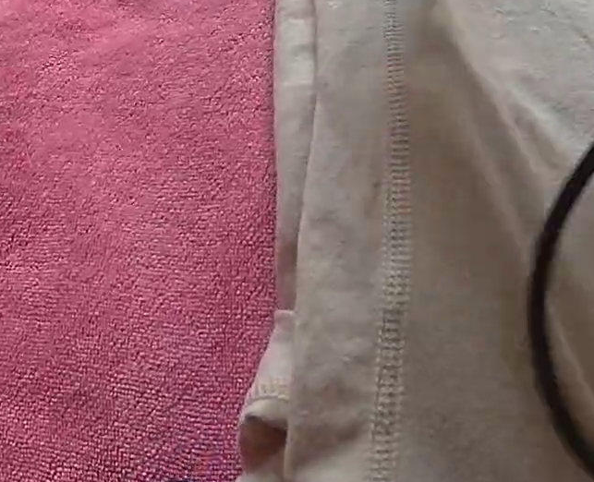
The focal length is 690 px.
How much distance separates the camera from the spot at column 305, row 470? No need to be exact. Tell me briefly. Its depth is about 0.13 meters.
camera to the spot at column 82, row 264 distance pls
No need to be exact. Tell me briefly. The spot at column 82, row 264 sits about 0.19 meters away.
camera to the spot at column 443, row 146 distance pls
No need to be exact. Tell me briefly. Roughly 0.16 meters.
